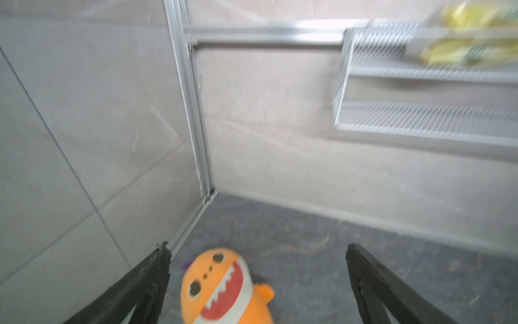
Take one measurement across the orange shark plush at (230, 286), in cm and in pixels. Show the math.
Real size ~ 15.5 cm
Endpoints: (182, 286), (269, 286)
Size in the image = 269 - 182 = 87 px
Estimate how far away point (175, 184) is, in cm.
47.2
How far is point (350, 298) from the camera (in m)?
0.351
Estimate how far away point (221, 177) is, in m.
0.615
